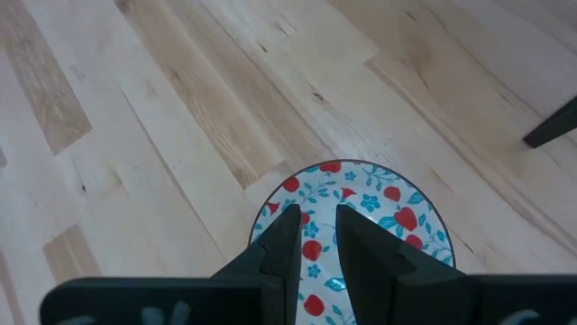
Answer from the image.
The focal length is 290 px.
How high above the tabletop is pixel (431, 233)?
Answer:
0.049 metres
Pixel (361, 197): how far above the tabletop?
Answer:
0.025 metres
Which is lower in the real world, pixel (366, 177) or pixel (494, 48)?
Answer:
pixel (494, 48)
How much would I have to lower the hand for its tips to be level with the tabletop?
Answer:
0.127 metres
